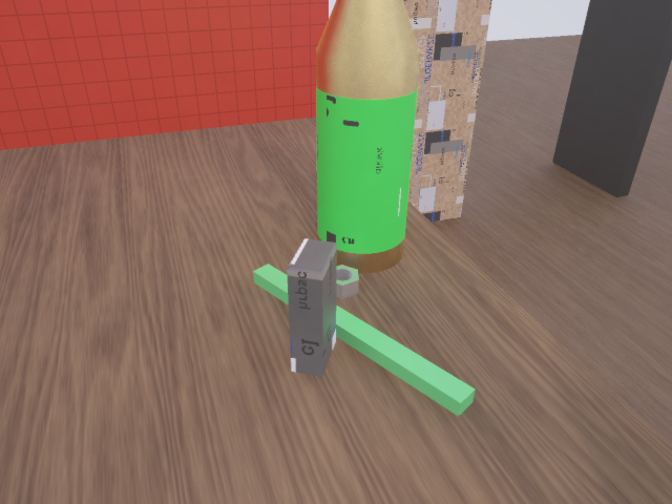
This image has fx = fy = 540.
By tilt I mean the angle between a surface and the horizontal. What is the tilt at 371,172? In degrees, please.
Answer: 90 degrees
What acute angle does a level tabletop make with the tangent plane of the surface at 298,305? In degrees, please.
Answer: 90 degrees
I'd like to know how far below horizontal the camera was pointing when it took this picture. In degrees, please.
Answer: 32 degrees
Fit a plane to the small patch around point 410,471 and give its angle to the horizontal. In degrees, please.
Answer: 0 degrees
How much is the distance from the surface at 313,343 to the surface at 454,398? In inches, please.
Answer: 2.7 inches
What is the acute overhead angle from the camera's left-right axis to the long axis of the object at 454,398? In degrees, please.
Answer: 45 degrees
